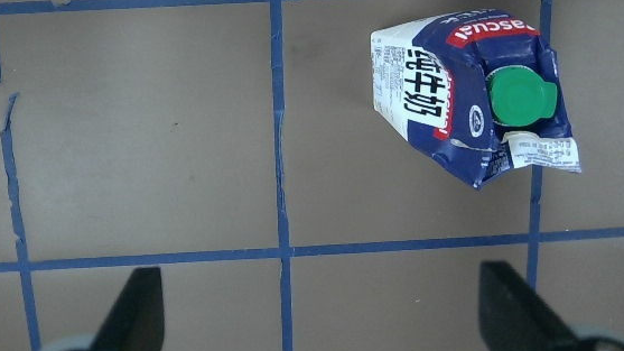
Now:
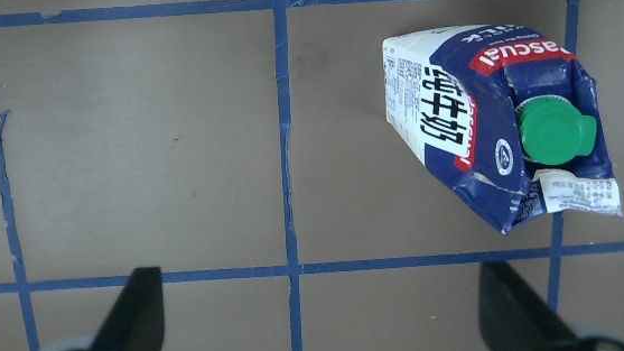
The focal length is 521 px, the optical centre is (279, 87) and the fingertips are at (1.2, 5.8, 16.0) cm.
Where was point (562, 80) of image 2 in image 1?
[528, 52]
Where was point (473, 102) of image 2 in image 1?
[450, 76]
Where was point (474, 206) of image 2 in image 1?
[450, 169]
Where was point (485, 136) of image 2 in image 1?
[460, 105]
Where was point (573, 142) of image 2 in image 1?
[536, 106]
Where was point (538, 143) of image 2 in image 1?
[506, 107]
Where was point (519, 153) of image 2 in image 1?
[489, 114]
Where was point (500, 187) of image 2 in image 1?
[472, 148]
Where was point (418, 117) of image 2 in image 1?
[402, 96]
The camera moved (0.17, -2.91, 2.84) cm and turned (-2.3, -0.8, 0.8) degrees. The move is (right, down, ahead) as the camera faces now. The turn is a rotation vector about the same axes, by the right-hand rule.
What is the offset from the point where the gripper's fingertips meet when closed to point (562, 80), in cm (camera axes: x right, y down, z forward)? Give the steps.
Same point in image 1: (528, 52)
Lens distortion: small
With the camera's turn undone = (528, 52) rotated by (2.3, 0.8, -0.8) degrees = (537, 27)
Shift in y = 27 - 80 = -53 px
Pixels from centre = 27 - 87 = -60 px
Depth = (focal length · move down - pixels from centre · move ahead) / shift = (521 · (-2.91) - (-60) · 2.84) / (-53) = (-1516.11 - (-170.4)) / (-53) = -1345.71 / (-53) = 25.4 cm
Right of the camera = (x - centre x) · depth / focal length = (562 - 279) · 25.4 / 521 = 13.8 cm
Down from the camera = (y - centre y) · depth / focal length = (80 - 87) · 25.4 / 521 = -0.3 cm
From the fingertips = (right, down, depth) - fingertips = (13.8, -0.3, 25.4) - (1.2, 5.8, 16.0) = (12.6, -6.1, 9.4) cm
Would closing now pinch that exact spot? no
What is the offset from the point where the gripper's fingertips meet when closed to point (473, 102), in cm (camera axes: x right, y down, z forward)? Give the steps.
Same point in image 1: (450, 76)
Lens distortion: small
With the camera's turn undone = (450, 76) rotated by (2.3, 0.8, -0.8) degrees = (458, 52)
Shift in y = 52 - 102 = -50 px
Pixels from centre = 52 - 87 = -35 px
Depth = (focal length · move down - pixels from centre · move ahead) / shift = (521 · (-2.91) - (-35) · 2.84) / (-50) = (-1516.11 - (-99.4)) / (-50) = -1416.71 / (-50) = 28.3 cm
Right of the camera = (x - centre x) · depth / focal length = (473 - 279) · 28.3 / 521 = 10.5 cm
Down from the camera = (y - centre y) · depth / focal length = (102 - 87) · 28.3 / 521 = 0.8 cm
From the fingertips = (right, down, depth) - fingertips = (10.5, 0.8, 28.3) - (1.2, 5.8, 16.0) = (9.3, -5.0, 12.3) cm
Would closing now pinch that exact spot? no
